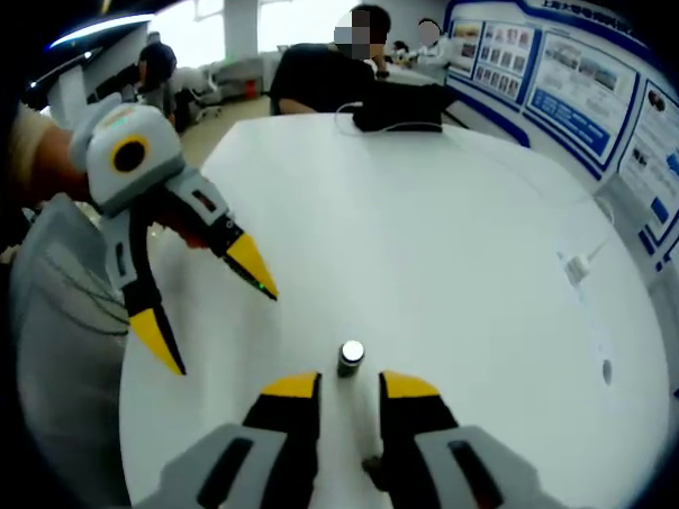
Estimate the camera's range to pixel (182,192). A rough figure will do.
~14 centimeters

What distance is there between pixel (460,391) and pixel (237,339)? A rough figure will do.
~19 centimeters

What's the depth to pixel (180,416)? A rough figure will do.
~13 centimeters

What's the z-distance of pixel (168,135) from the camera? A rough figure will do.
~12 centimeters

